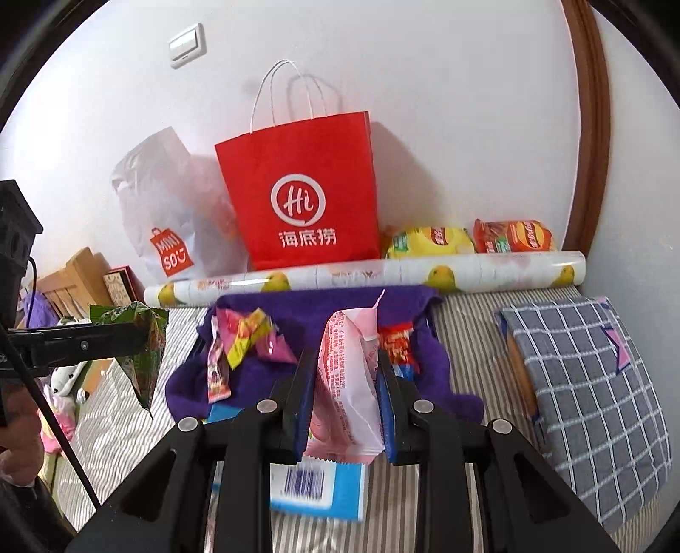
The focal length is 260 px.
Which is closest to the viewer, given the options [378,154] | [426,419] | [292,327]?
[426,419]

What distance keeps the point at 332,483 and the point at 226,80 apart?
60.2 centimetres

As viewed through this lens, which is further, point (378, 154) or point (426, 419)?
point (378, 154)

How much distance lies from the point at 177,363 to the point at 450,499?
42.9 centimetres

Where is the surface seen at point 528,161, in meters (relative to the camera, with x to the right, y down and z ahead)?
(0.363, -0.254, 0.379)

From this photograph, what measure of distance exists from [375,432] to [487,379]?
0.24 metres

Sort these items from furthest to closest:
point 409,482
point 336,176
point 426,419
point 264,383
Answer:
point 336,176, point 264,383, point 409,482, point 426,419

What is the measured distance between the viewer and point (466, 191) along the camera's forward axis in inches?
17.42

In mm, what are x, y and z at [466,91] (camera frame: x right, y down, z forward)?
(210, -346, 322)

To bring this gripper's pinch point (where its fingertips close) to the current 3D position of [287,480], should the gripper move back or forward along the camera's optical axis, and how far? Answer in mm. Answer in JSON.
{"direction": "forward", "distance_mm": 31}

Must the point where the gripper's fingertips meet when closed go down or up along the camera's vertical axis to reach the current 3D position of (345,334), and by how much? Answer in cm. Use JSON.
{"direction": "up", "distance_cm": 1.9}

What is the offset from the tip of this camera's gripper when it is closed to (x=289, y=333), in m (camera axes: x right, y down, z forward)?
(-0.081, 0.027, 0.238)

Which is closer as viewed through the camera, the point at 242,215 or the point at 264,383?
the point at 264,383

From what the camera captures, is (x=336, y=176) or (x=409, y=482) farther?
(x=336, y=176)

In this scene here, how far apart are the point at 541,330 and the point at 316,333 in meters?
0.31

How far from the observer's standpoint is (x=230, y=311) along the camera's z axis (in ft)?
1.09

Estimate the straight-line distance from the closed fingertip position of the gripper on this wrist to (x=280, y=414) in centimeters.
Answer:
5.8

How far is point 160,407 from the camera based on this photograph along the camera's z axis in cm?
27.8

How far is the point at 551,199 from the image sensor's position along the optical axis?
41.3 centimetres

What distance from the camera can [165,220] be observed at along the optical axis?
36.2cm

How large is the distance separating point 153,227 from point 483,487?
53.4 cm

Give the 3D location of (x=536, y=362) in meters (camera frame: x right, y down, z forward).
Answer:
(0.212, 0.081, 0.224)

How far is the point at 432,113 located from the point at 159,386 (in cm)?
63.4

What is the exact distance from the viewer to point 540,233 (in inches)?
15.73

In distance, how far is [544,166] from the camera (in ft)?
1.23

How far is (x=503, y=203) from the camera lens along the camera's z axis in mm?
444

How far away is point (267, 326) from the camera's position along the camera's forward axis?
1.041 feet
